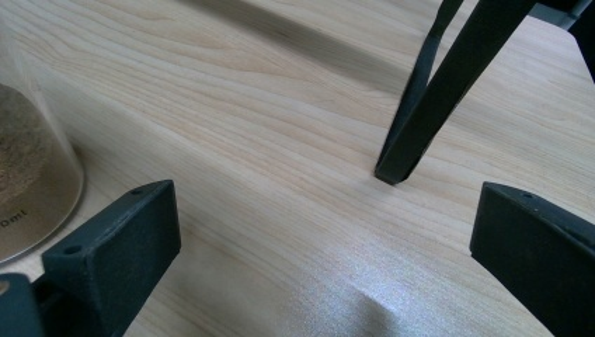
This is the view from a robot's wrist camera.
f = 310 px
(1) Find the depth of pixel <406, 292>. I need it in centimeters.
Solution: ~11.8 cm
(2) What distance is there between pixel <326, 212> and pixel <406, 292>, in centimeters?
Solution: ~4.4 cm
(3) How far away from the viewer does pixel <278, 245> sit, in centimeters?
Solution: ~12.0 cm
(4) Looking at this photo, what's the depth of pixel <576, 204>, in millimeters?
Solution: ~171 mm
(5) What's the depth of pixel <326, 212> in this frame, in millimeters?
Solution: ~134 mm
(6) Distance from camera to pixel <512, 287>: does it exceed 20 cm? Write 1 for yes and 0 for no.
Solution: 0
